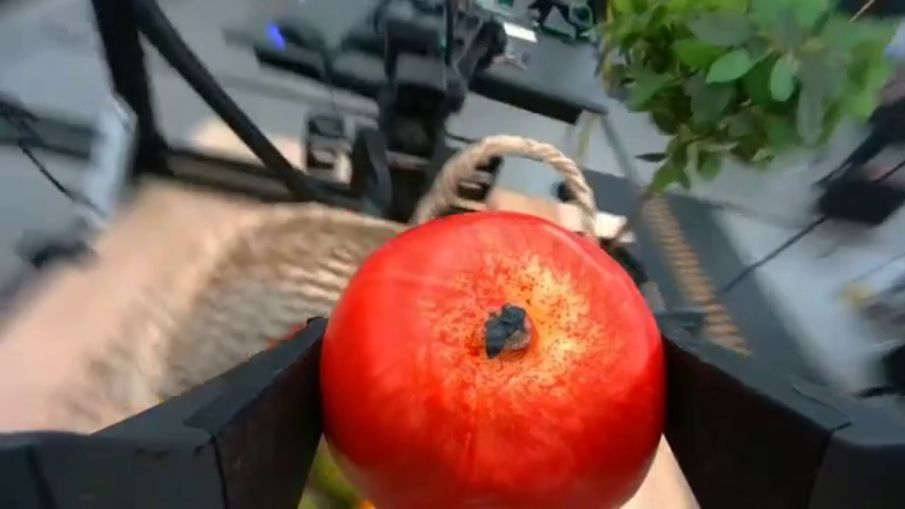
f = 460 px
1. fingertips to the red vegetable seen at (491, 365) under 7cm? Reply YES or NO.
YES
